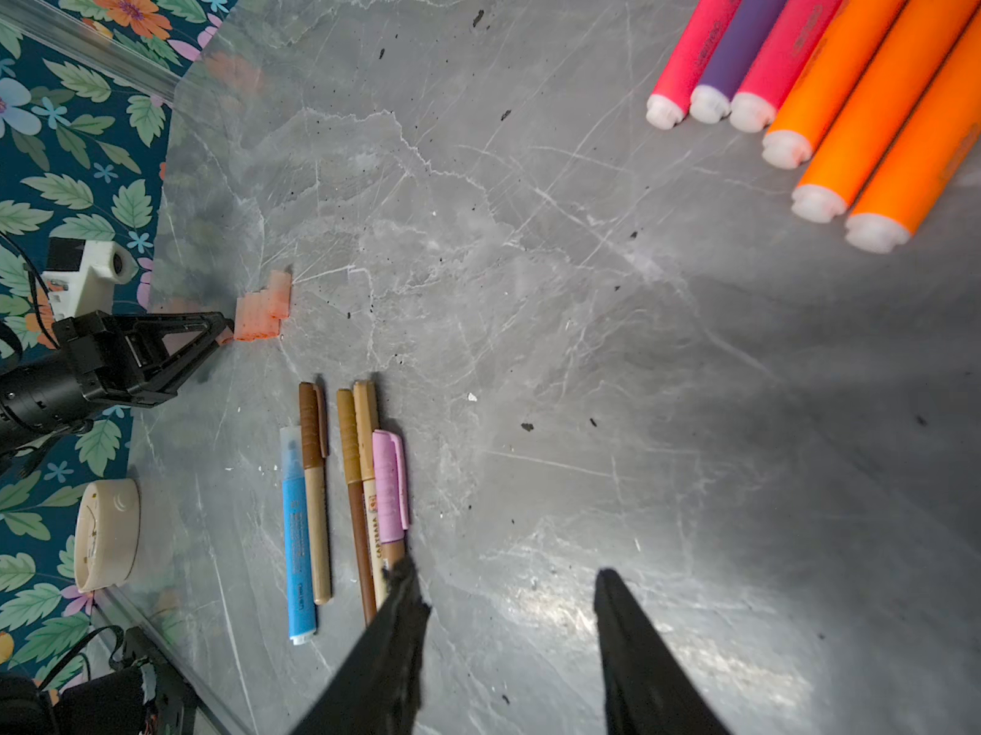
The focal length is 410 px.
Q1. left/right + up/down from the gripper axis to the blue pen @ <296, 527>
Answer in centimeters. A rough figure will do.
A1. Left 14 centimeters / down 13 centimeters.

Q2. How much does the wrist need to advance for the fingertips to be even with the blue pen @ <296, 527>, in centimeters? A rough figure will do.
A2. About 14 centimeters.

